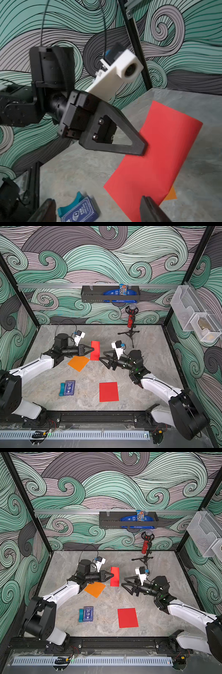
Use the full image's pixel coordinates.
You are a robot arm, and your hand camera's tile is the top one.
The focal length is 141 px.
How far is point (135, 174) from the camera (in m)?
0.161
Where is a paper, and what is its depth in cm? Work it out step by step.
Position in the image: (157, 156)
Opposite edges: (123, 211), (181, 112)
Size in the image = √((181 - 123)² + (211 - 112)²) = 115 px
Real size ≈ 11.6 cm
Depth = focal length × real size / size in the image = 141 × 11.6 / 115 = 14.2 cm
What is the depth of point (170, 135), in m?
0.143
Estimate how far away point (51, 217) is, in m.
0.086
